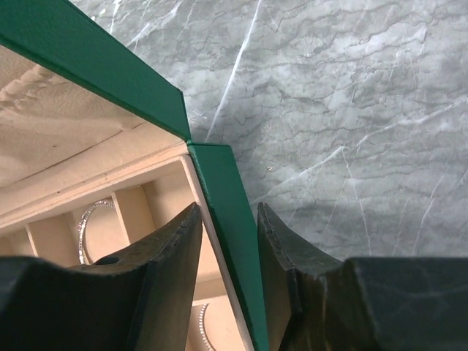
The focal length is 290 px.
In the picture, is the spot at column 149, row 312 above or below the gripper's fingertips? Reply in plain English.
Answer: The spot at column 149, row 312 appears below the gripper's fingertips in the picture.
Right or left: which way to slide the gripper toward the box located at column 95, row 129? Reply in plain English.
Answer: left
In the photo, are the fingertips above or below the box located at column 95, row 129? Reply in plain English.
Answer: In the photo, the fingertips are below the box located at column 95, row 129.
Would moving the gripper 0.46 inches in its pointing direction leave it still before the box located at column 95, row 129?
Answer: yes
